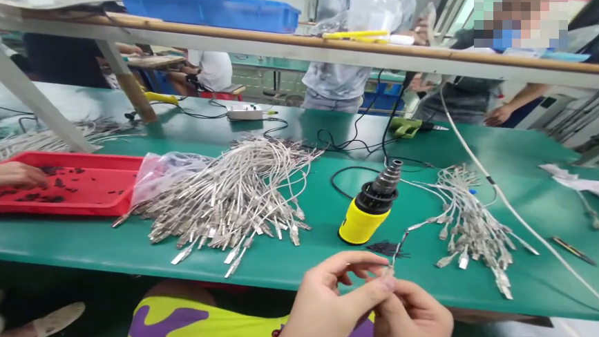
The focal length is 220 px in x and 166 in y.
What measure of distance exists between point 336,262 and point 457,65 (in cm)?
53.3

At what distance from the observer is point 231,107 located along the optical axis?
106.3 cm

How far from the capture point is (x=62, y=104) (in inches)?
46.32

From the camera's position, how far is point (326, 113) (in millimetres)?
1219

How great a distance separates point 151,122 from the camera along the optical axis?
101.4 centimetres

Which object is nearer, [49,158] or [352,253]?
[352,253]

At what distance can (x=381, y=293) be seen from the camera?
0.180m

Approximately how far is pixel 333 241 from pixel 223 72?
2.115m

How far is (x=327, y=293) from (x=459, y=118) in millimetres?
1579

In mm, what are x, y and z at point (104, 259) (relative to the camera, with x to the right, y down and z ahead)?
(-418, 261, 461)

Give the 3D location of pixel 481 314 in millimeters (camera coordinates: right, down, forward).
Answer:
(839, 887, 854)

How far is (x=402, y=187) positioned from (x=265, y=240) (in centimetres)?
50.1

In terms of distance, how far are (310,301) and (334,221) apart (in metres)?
0.371

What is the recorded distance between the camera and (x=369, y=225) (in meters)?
0.408

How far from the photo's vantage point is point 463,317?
894 mm

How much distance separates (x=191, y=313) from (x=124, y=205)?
35.6 centimetres

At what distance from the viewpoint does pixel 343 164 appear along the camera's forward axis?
80.0cm

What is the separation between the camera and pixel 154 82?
246.5cm

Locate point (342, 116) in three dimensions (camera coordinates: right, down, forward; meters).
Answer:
(0.240, -0.371, 1.225)
